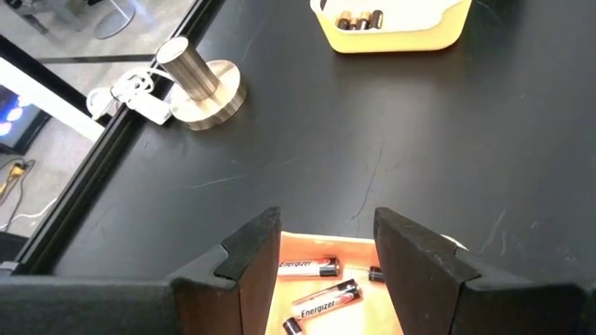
Prompt: Suppose someone nudged the dark battery seen at x=373, y=277 closer to the gripper. In the camera's view, would it shift left or right?
A) left
B) right
Response: A)

Prompt: If someone blew on the yellow tray seen at x=431, y=38 from the side facing the middle of the photo, which way would it drift in the image, left or right?
A) left
B) right
Response: B)

